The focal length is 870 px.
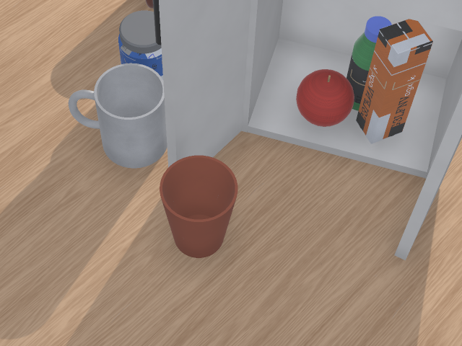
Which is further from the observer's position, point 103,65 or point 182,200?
point 103,65

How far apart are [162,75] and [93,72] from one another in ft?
0.38

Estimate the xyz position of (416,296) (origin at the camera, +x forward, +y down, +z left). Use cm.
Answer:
(98.1, 14.0, -21.0)

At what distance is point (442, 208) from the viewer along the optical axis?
104.4cm

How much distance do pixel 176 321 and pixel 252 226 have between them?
0.15 metres

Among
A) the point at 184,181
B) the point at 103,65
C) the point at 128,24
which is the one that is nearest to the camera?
the point at 184,181

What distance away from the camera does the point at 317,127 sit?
3.563 feet

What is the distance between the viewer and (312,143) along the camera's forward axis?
3.530 ft

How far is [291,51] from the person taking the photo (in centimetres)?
115.1

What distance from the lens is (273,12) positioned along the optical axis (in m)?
1.04

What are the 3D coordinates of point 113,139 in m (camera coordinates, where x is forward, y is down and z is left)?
(1.018, -0.039, 0.138)

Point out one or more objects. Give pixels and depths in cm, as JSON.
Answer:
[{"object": "mug", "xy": [128, 100], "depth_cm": 107.4}, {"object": "box", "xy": [393, 79], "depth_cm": 96.9}]

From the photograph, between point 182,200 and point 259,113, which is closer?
point 182,200

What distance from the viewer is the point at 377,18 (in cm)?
100.7

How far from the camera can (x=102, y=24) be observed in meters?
1.18

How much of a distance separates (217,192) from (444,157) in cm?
27.1

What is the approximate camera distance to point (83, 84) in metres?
1.13

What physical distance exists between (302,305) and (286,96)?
0.928 ft
